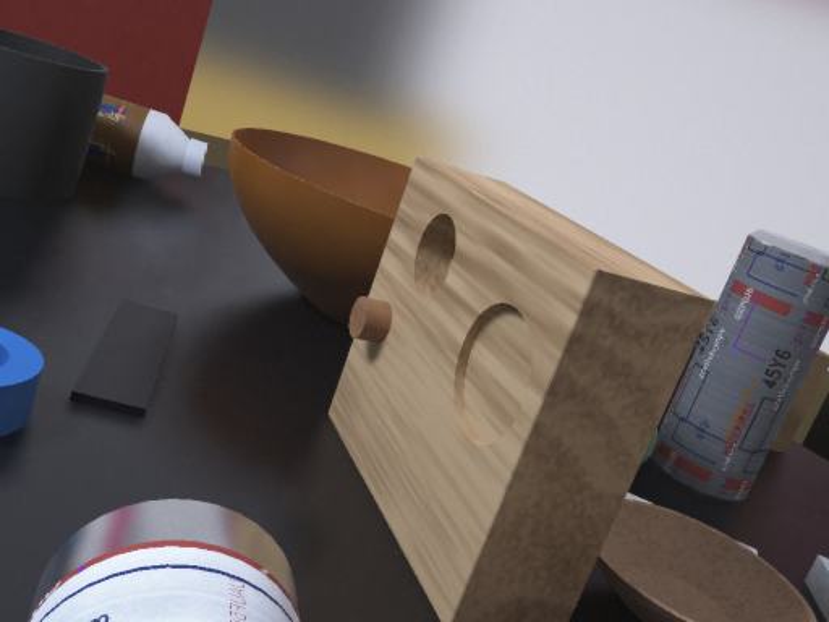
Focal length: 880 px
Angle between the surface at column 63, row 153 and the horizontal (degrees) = 87°
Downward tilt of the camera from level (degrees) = 15°
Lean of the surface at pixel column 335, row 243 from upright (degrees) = 27°
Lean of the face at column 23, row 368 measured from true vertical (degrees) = 90°
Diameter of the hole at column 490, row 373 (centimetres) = 4.5 centimetres
